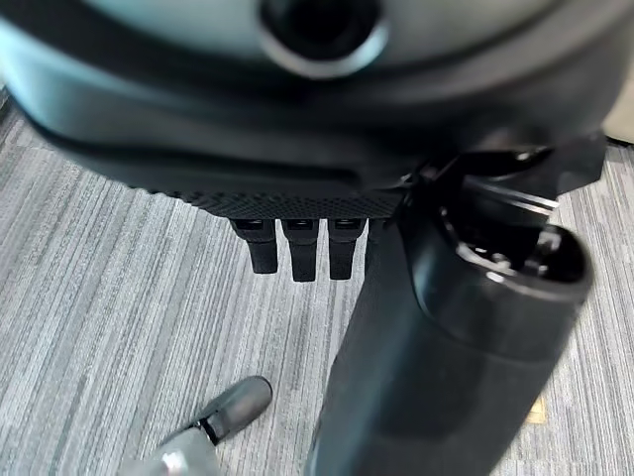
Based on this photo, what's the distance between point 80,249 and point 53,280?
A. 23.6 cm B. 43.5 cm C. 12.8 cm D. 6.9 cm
D

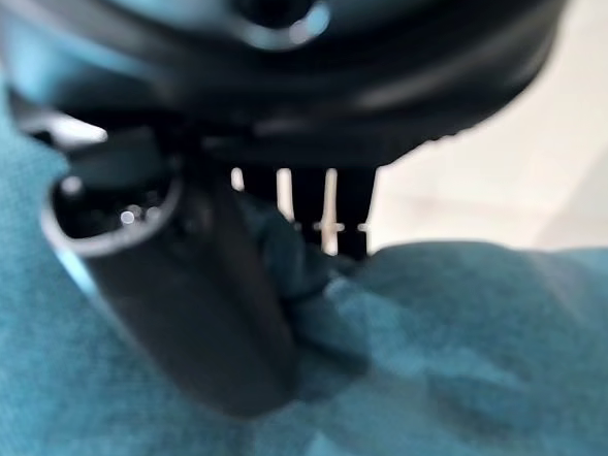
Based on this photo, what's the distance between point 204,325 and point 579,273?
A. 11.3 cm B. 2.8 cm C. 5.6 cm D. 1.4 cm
A

